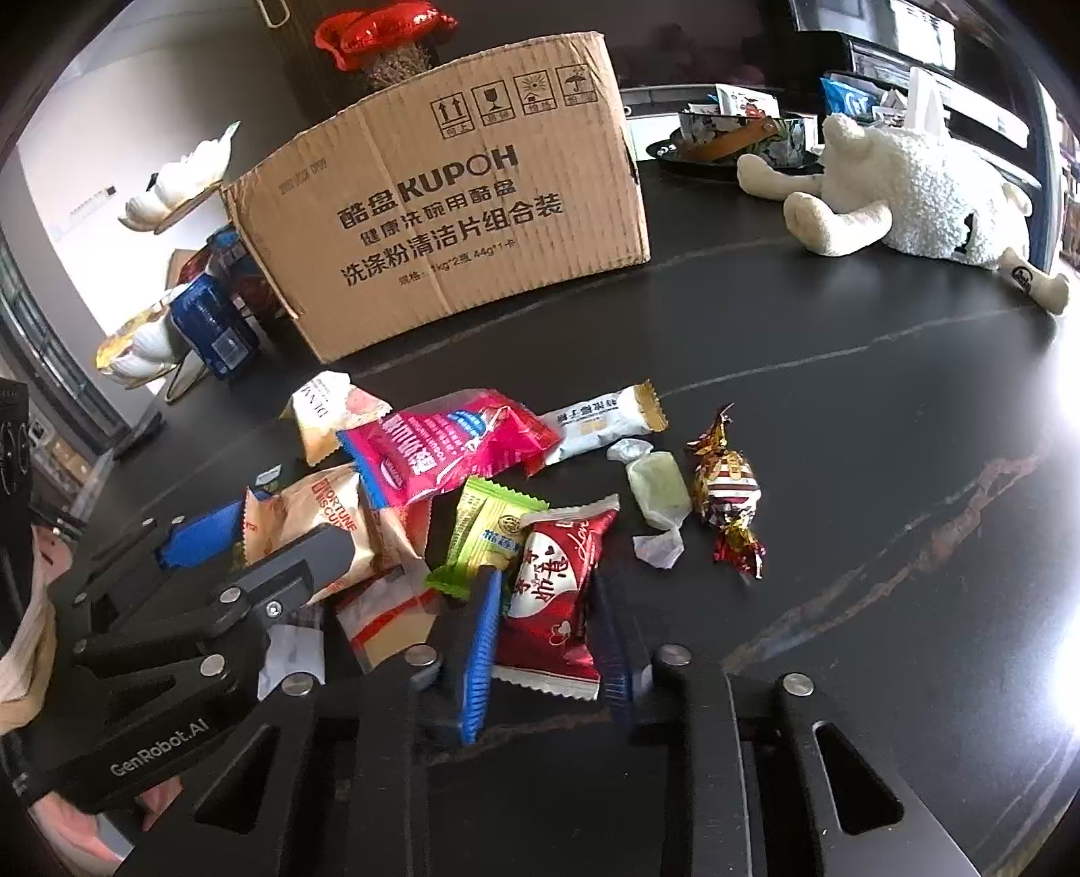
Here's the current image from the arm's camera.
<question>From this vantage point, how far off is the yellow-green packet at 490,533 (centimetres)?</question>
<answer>roughly 13.5 centimetres</answer>
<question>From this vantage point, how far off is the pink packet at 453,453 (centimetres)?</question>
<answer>roughly 14.6 centimetres</answer>
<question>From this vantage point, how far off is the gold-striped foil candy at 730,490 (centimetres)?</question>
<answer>roughly 11.9 centimetres</answer>
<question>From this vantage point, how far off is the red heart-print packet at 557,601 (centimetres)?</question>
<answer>roughly 10.9 centimetres</answer>
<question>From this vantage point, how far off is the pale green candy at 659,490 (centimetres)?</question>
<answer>roughly 13.5 centimetres</answer>
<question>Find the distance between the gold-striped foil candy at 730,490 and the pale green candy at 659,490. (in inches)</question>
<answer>roughly 1.0 inches</answer>
